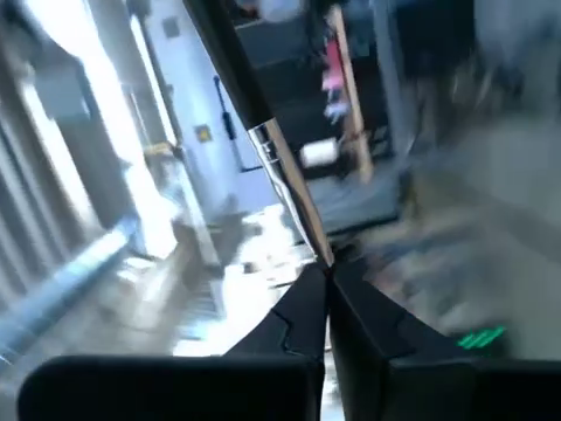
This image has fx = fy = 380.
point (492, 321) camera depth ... 309 centimeters
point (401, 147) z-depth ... 279 centimeters
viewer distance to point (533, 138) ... 200 centimeters
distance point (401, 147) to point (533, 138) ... 92 centimeters
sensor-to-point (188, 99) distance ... 354 centimeters
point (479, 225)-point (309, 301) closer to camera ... point (309, 301)
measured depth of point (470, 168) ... 286 centimeters
